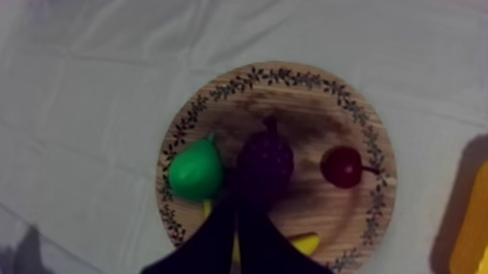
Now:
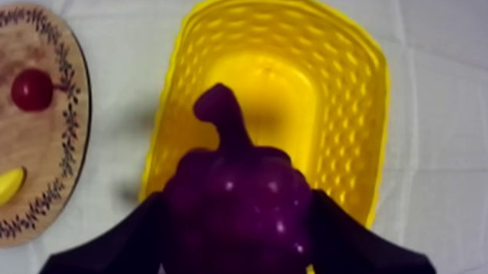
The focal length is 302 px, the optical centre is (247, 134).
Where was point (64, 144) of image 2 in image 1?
[368, 219]
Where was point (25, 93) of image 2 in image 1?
[348, 171]
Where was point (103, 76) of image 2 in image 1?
[403, 164]
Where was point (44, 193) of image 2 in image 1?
[338, 258]
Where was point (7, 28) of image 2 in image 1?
[297, 90]
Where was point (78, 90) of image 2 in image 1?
[387, 175]
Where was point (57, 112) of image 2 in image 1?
[363, 190]
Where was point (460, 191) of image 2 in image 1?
out of view
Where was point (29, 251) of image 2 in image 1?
out of view
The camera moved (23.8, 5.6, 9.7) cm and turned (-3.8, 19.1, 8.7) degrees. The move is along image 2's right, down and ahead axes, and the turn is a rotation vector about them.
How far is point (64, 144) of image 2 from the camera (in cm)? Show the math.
Match in image 1: (368, 219)
Lens distortion: too large to triangulate
Estimated depth ≈ 27.9 cm
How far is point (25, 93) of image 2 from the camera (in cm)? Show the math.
Match in image 1: (348, 171)
Lens distortion: too large to triangulate
Estimated depth ≈ 24.8 cm
